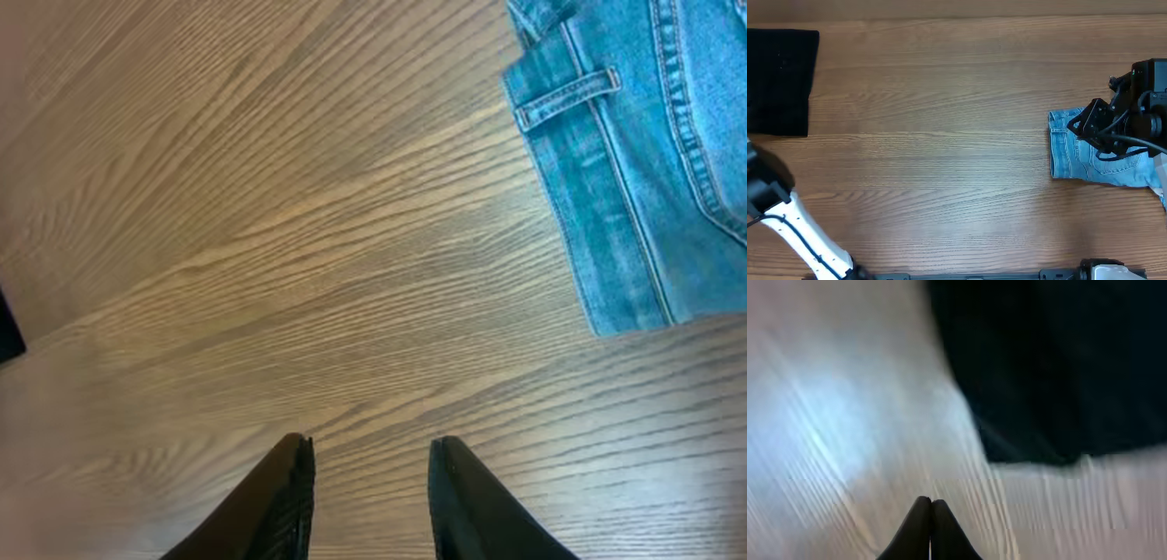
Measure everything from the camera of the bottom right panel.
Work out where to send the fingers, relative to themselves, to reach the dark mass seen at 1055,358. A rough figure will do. right: 11 centimetres; up: 3 centimetres; forward: 15 centimetres
